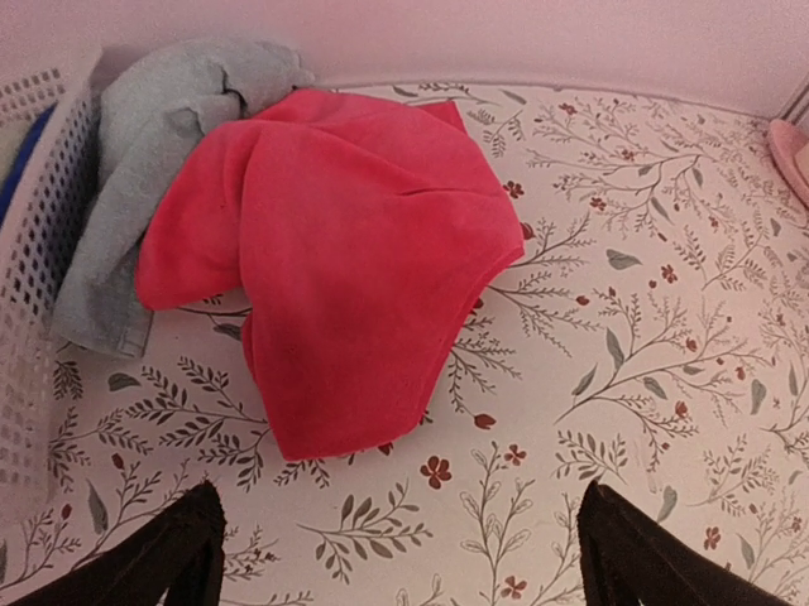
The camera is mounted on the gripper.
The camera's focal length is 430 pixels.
Operator: Teleop check — nudging the hand 8 centimeters forward, would it still be short of the pink towel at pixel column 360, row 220?
Robot: yes
Operator: Tell the distance of the fingers tips to the white slatted basket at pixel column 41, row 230. In cm, please. Number only.
Robot: 24.4
Operator: Gripper-to-pink towel alignment offset, please. In cm, please.
Robot: left 2.3, up 2.5
